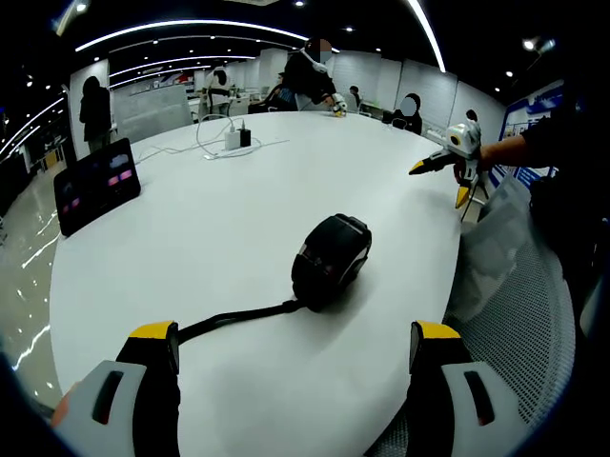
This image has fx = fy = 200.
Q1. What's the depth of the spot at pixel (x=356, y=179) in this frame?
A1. 455 mm.

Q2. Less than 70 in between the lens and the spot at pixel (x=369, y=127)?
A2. Yes.

